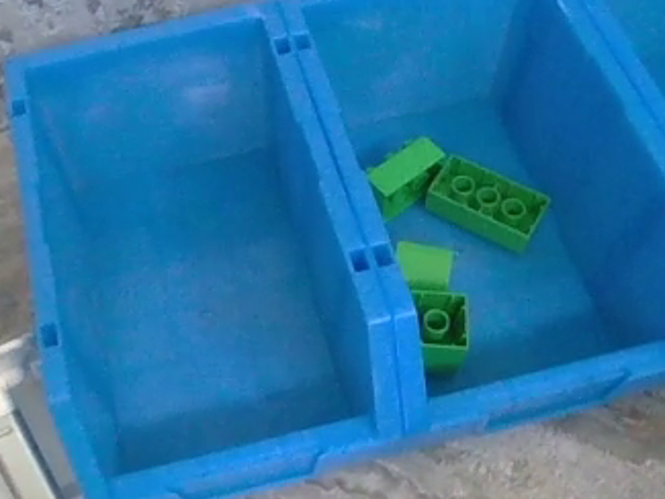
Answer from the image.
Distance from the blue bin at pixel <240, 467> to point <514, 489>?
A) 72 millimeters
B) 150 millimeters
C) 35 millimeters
B
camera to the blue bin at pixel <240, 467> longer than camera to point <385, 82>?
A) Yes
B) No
B
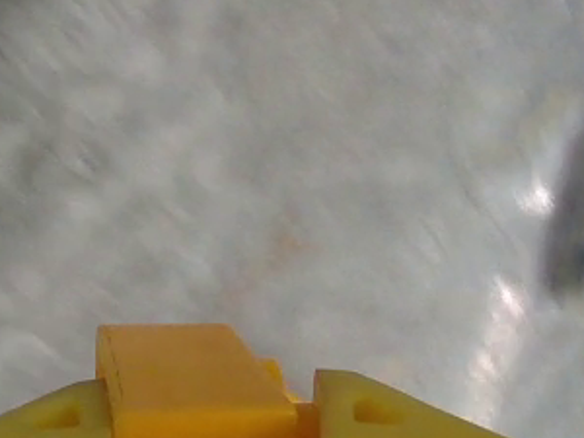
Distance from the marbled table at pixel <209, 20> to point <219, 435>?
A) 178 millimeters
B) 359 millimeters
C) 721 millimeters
A
